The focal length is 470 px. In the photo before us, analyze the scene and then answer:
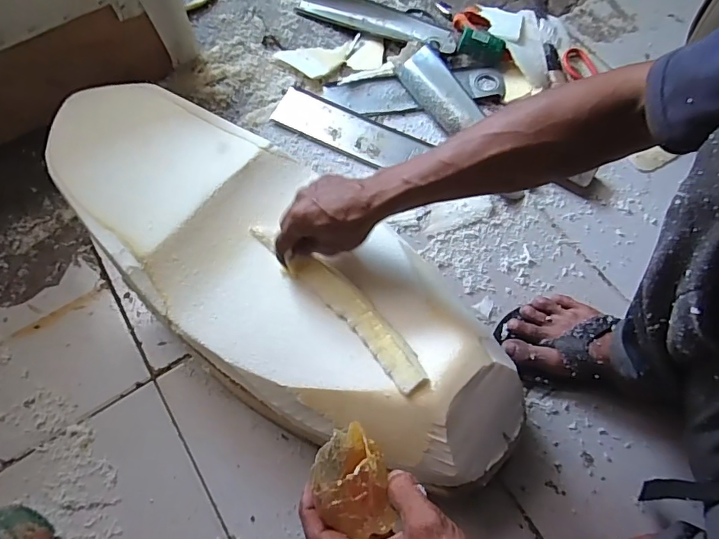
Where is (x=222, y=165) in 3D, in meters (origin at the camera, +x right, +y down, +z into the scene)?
(-0.178, -0.135, 0.613)

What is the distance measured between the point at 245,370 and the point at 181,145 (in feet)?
1.040

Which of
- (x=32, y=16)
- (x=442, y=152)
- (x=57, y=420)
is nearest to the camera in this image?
(x=442, y=152)

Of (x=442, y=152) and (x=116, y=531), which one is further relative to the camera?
(x=116, y=531)

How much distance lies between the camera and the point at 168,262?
1.835 feet

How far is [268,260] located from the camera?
0.564 meters

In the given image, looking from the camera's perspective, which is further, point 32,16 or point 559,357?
point 32,16

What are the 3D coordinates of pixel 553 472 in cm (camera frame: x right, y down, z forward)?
(23.3, 24.3, 56.7)

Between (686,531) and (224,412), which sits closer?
(686,531)

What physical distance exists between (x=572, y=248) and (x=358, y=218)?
379 mm

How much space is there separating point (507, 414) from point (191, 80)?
28.75 inches

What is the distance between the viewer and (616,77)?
1.239ft

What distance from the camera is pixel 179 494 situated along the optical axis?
22.08 inches

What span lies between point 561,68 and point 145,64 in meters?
0.702

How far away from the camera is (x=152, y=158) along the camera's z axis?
24.54 inches

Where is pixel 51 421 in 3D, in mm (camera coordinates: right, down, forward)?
(-387, 191, 594)

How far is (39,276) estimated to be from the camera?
0.676 metres

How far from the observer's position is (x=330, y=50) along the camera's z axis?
856 mm

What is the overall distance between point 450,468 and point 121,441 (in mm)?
402

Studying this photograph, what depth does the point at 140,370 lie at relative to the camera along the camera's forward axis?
24.42 inches

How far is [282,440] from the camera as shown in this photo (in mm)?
588

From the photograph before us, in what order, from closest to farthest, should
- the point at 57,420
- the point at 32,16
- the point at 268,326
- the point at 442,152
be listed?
the point at 442,152 → the point at 268,326 → the point at 57,420 → the point at 32,16

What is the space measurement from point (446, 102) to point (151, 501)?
709mm
